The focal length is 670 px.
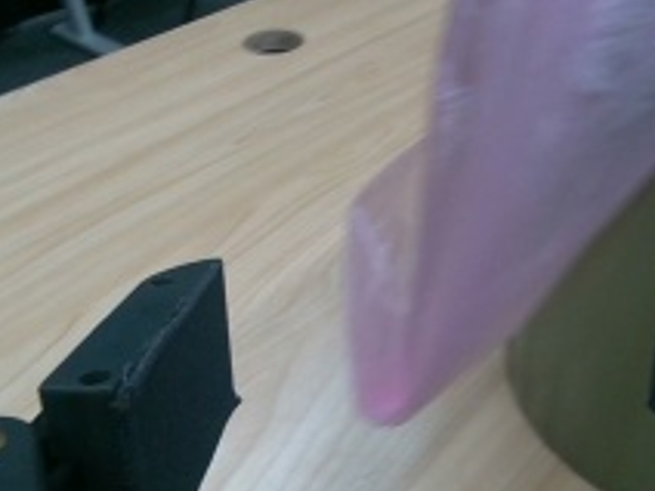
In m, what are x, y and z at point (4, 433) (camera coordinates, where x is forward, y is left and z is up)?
(0.072, 0.034, -0.020)

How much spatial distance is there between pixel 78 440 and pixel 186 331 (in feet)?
0.066

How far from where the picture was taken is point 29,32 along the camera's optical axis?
2.234m

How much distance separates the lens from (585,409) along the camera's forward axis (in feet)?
0.743

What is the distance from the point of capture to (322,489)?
9.90 inches

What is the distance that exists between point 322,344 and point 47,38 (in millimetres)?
2173

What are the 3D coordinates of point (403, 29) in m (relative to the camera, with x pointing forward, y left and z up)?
(0.576, -0.065, 0.181)

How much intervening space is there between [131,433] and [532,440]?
223 mm

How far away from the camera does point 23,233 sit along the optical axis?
38.6cm

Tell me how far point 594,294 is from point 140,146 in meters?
0.330

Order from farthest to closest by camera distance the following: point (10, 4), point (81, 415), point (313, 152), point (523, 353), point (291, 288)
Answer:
point (10, 4) → point (313, 152) → point (291, 288) → point (523, 353) → point (81, 415)

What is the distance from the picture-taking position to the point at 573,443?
0.792 feet

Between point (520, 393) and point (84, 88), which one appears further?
point (84, 88)

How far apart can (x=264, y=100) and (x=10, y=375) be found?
26.1 cm

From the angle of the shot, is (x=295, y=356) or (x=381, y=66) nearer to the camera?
(x=295, y=356)

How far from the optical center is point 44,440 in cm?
7.4

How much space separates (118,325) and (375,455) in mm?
194

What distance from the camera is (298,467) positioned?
0.259m

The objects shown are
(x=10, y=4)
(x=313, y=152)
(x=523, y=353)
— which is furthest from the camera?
(x=10, y=4)

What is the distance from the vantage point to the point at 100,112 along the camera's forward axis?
488mm

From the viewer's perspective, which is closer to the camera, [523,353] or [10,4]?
[523,353]

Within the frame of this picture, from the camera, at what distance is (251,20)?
60.4cm

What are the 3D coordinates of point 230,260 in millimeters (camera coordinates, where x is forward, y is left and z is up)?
(357, 50, -9)
